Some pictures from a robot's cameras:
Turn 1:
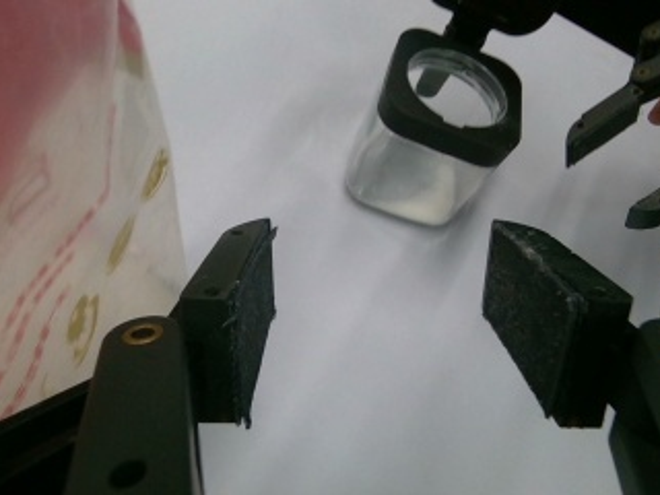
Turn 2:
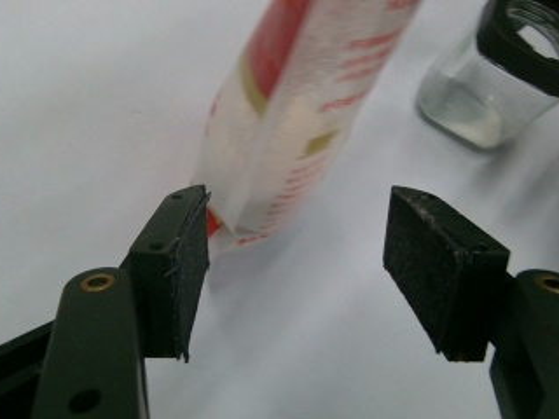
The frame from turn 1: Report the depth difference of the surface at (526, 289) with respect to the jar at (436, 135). About -0.13 m
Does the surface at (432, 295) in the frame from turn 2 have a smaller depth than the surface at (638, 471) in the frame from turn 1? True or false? False
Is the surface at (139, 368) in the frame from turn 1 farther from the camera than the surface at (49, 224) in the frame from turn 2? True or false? False
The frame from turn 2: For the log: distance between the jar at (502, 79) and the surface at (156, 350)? About 0.27 m
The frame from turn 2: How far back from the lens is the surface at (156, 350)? About 0.08 m
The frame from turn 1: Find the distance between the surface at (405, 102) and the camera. About 0.22 m
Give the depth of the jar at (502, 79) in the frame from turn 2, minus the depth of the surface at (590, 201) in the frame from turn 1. -0.08 m
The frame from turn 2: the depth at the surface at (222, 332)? About 0.19 m
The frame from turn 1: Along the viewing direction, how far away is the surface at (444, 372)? About 0.25 m
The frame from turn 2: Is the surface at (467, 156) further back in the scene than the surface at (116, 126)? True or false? True
